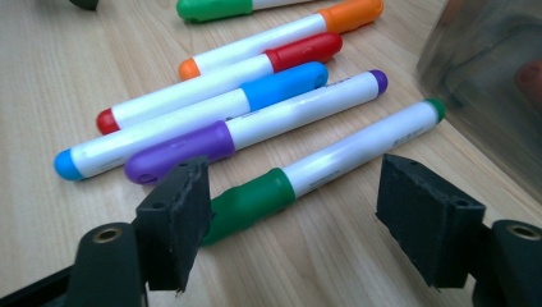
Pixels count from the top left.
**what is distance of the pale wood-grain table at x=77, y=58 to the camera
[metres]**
0.165

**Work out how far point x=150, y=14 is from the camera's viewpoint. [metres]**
0.185

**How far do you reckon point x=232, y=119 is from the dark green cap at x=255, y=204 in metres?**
0.042

